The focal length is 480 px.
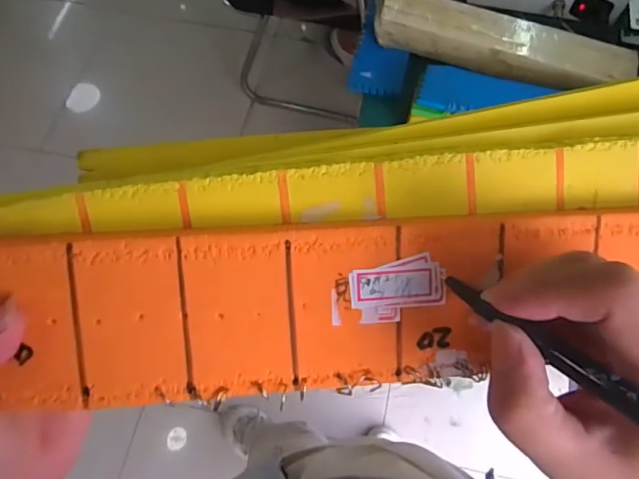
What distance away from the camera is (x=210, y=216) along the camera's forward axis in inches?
7.90

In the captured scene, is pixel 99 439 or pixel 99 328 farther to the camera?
pixel 99 439

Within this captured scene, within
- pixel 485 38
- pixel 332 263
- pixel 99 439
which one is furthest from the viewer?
pixel 99 439

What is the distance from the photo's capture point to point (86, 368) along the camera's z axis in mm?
203

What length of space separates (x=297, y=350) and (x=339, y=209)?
0.060 meters

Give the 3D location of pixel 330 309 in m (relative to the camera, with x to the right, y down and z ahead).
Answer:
(0.005, 0.028, 0.197)

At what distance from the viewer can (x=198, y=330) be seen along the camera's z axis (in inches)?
7.82

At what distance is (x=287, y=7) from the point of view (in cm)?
113.1

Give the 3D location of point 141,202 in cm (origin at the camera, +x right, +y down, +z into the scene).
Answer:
(-7.1, -1.6, 19.7)

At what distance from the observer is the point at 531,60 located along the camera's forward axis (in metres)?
0.626

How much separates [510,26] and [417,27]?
0.132 m

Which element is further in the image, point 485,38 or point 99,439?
point 99,439

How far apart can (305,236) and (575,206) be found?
123 mm

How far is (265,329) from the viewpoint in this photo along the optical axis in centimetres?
19.9

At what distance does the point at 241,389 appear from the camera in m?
0.206

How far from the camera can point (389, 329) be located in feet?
0.658

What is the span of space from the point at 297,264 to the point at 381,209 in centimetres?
4.3

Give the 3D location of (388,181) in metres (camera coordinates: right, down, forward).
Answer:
(0.030, -0.025, 0.199)

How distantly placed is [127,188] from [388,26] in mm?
572

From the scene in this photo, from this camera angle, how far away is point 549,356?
15.2cm

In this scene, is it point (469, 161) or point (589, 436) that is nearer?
point (589, 436)

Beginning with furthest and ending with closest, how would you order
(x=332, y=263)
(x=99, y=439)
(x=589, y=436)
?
(x=99, y=439) → (x=332, y=263) → (x=589, y=436)

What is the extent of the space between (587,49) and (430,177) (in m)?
0.584
